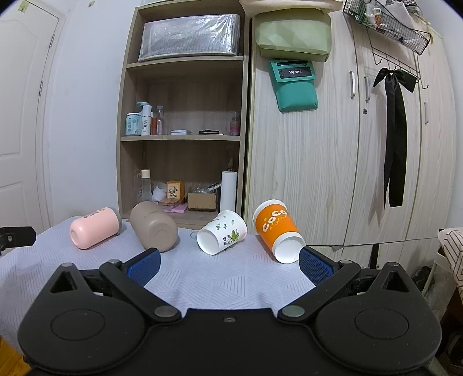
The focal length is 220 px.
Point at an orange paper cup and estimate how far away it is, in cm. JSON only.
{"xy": [272, 222], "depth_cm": 39.9}
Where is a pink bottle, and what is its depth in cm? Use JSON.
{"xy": [89, 230], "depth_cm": 33.7}
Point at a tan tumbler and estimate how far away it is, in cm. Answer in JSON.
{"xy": [156, 230], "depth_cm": 35.3}
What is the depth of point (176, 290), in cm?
27.3
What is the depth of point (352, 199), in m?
0.68
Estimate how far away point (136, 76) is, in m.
0.75
